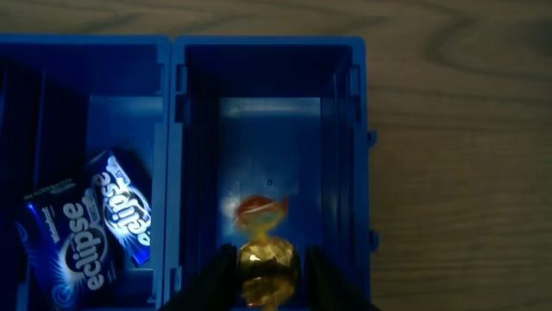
Operator: Check whether the distance from the camera to the point at (155, 40) exceeds 32 cm. (Y/N)
Robot: N
Operator: Say the depth of the point at (161, 128).
Robot: 14.2 cm
Operator: How much farther from the camera is the point at (235, 208) than the point at (88, 221)?
Robot: 3.9 cm
Operator: Check whether the distance from the camera to the point at (491, 17) exceeds 40 cm. (Y/N)
Robot: N
Operator: What distance is the point at (255, 108) from the camera at?
Robot: 22.3 cm
Operator: Depth to the point at (372, 136), please.
Robot: 14.5 cm
